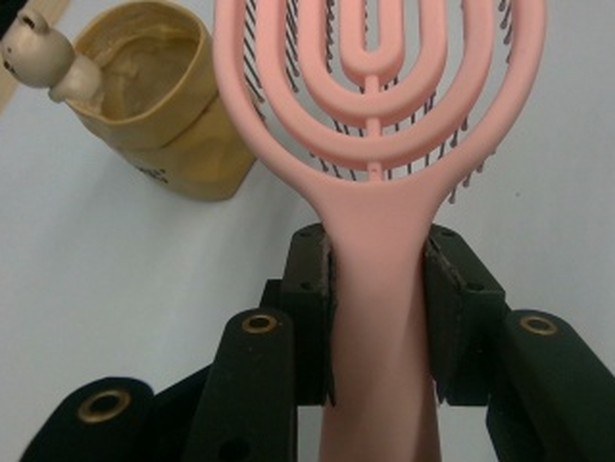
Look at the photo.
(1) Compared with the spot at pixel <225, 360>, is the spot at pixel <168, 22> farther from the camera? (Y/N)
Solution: Y
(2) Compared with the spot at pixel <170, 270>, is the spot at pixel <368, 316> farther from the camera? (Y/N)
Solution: N
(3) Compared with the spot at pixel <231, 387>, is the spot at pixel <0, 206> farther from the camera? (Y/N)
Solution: Y
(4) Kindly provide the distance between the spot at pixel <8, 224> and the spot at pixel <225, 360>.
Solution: 293 mm
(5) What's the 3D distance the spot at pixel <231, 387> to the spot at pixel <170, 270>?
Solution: 191 mm
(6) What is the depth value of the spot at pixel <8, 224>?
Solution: 289 mm
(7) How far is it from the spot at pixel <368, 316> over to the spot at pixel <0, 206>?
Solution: 307 mm
